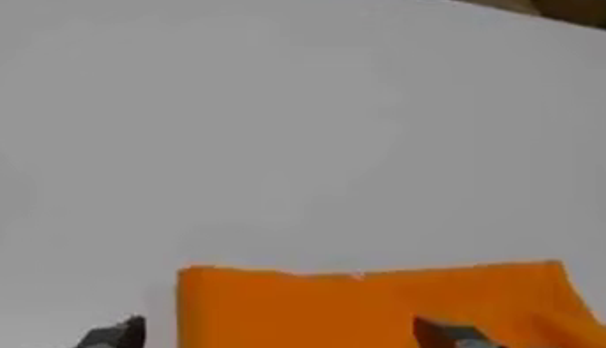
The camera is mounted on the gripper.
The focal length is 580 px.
Is pixel (96, 126) out past 19 centimetres from the camera? Yes
Is pixel (463, 205) out past 30 centimetres from the camera? Yes
Is pixel (83, 154) out past 60 centimetres from the camera? No
